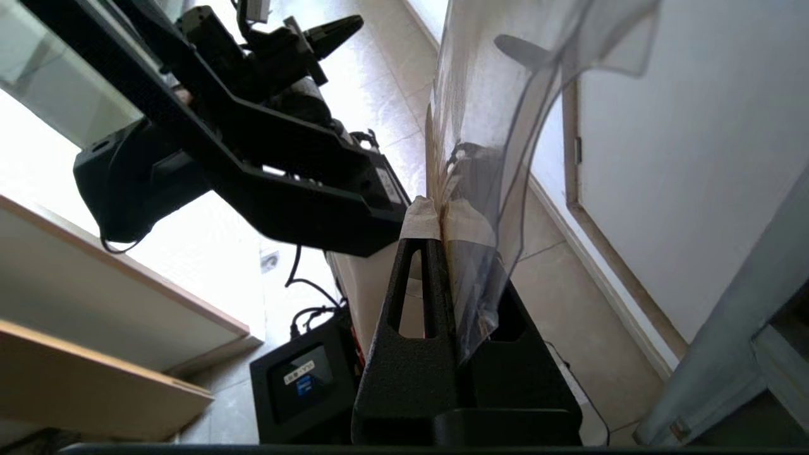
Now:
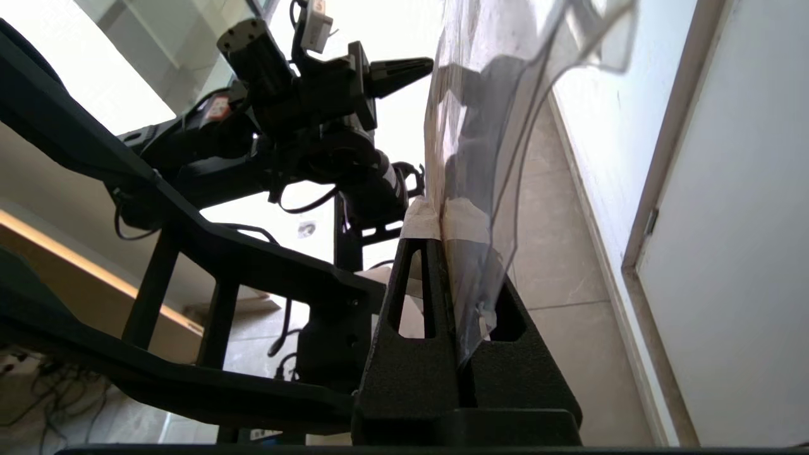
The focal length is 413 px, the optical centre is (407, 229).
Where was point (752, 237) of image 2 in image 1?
[653, 118]
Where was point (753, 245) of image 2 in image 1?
[656, 123]
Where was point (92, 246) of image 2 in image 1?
[52, 323]
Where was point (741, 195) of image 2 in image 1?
[635, 87]
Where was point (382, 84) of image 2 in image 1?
[323, 44]
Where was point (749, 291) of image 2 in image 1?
[665, 164]
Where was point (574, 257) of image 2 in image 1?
[524, 213]
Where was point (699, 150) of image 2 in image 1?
[594, 68]
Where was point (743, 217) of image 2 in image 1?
[642, 104]
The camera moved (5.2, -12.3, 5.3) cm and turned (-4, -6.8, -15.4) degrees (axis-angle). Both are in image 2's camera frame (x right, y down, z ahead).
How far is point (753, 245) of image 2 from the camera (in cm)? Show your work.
Match in image 1: (656, 123)
Lens distortion: small
Corrected for the turn = (656, 123) rotated by (4, 6.8, 15.4) degrees = (759, 166)
Shift in y = 166 − 245 = -79 px
Pixels from centre = 166 − 229 = -63 px
Depth = (focal length × move down − pixels from centre × move ahead) ÷ shift = (413 × (-12.3) − (-63) × 5.3) ÷ (-79) = (-5079.9 − (-333.9)) ÷ (-79) = -4746 ÷ (-79) = 60.1 cm
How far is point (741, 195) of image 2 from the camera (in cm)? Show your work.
Match in image 1: (635, 87)
Lens distortion: small
Corrected for the turn = (635, 87) rotated by (4, 6.8, 15.4) degrees = (748, 121)
Shift in y = 121 − 195 = -74 px
Pixels from centre = 121 − 229 = -108 px
Depth = (focal length × move down − pixels from centre × move ahead) ÷ shift = (413 × (-12.3) − (-108) × 5.3) ÷ (-74) = (-5079.9 − (-572.4)) ÷ (-74) = -4507.5 ÷ (-74) = 60.9 cm
